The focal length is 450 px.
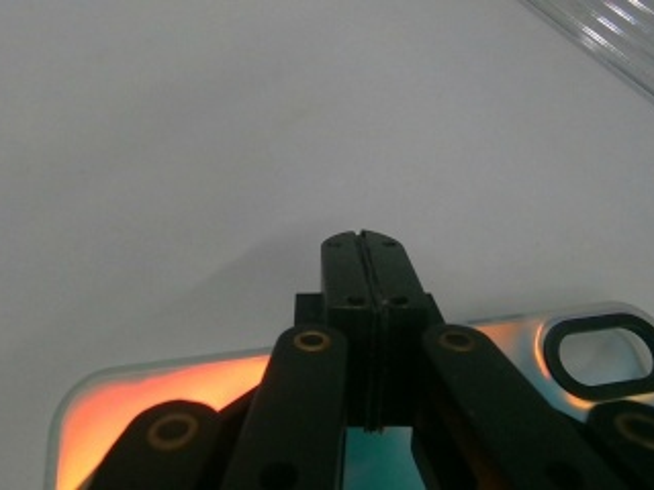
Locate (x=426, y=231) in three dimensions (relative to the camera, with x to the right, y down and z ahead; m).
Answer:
(0.029, -0.004, 0.130)

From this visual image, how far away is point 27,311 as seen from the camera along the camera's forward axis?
0.108 m

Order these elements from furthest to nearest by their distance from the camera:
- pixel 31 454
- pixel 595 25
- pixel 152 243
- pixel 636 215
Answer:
pixel 595 25 → pixel 636 215 → pixel 152 243 → pixel 31 454

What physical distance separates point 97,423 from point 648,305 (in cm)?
14.5

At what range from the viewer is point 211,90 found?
14.3 centimetres

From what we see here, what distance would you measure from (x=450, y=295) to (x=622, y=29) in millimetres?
140

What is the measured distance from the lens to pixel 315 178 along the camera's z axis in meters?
0.133

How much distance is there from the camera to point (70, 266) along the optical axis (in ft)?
0.373

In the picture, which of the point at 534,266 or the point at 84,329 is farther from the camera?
the point at 534,266

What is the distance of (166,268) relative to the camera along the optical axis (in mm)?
116

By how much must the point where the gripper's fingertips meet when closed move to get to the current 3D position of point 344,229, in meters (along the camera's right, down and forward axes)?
(-0.001, -0.012, 0.013)

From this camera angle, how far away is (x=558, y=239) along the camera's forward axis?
0.134m

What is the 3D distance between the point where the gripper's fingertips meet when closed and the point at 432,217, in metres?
0.034

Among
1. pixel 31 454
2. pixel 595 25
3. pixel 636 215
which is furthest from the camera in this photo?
pixel 595 25

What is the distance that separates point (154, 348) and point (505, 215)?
106 millimetres

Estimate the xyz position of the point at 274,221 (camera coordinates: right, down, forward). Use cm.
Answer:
(-1.5, -0.7, 12.6)

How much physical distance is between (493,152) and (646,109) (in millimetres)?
65

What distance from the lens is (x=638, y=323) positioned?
113mm

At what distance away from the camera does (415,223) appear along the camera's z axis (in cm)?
13.0

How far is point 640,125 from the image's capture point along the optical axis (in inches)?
6.18

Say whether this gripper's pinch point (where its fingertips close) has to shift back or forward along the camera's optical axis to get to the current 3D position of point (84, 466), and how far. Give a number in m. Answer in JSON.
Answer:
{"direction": "back", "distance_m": 0.027}

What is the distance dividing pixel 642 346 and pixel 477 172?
0.212 feet

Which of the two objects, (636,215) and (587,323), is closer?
(587,323)

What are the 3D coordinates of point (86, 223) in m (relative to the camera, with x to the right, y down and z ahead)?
(-0.066, -0.006, 0.119)

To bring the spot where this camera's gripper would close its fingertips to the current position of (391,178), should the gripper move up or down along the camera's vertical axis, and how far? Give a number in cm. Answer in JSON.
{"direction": "up", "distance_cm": 2.8}

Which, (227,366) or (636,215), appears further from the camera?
(636,215)

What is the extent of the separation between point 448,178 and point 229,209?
0.220 ft
